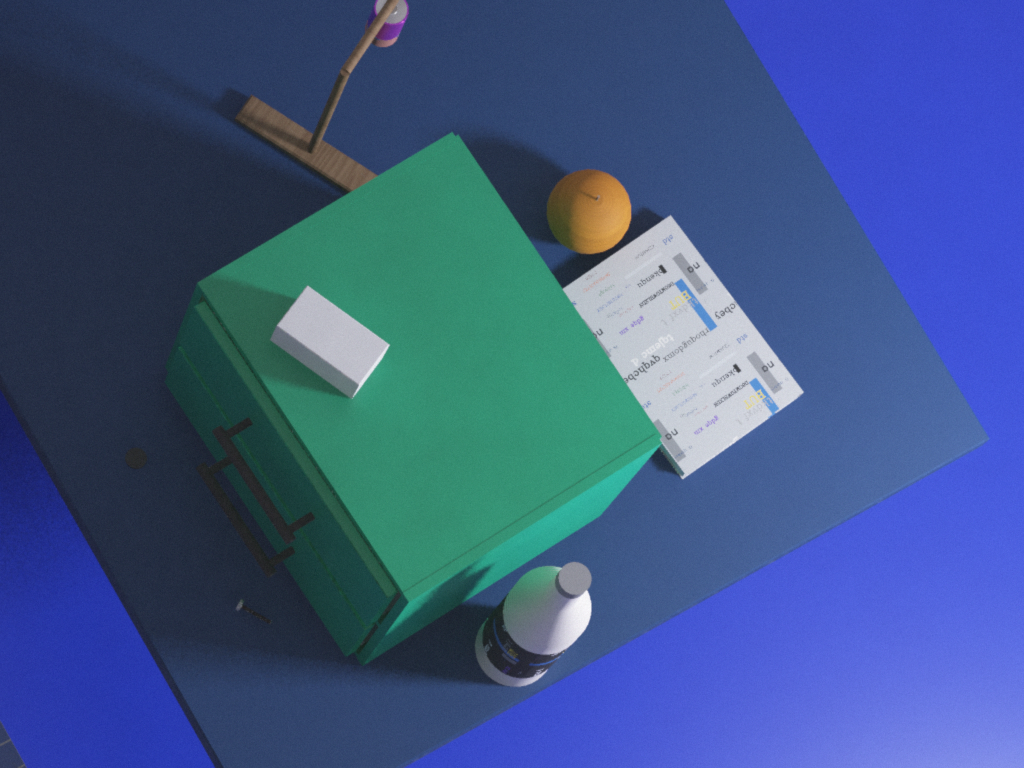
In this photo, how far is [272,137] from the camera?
13.627 feet

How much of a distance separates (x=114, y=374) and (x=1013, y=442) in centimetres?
127.1

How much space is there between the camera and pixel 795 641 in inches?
188.34

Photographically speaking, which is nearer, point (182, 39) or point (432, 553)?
point (432, 553)

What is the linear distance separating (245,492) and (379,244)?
313 mm

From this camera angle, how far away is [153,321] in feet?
13.43

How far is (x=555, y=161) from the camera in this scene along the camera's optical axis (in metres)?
4.21

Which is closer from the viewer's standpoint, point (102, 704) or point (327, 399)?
point (327, 399)

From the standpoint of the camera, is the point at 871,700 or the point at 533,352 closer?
the point at 533,352

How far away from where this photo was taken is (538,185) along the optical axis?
4.20m

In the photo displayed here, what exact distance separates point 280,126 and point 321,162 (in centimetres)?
5.4

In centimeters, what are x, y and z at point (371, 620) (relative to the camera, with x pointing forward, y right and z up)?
(387.2, -12.9, -21.7)

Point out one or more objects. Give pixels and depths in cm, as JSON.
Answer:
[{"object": "book", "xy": [682, 345], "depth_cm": 416.8}, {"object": "coin", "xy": [136, 458], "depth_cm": 405.2}]

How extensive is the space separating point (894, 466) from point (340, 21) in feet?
2.32

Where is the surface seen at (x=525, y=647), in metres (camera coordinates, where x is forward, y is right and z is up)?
(3.912, 0.012, -0.244)

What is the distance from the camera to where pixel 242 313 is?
12.525 ft

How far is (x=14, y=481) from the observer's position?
183.80 inches

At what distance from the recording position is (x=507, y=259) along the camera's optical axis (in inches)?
152.67
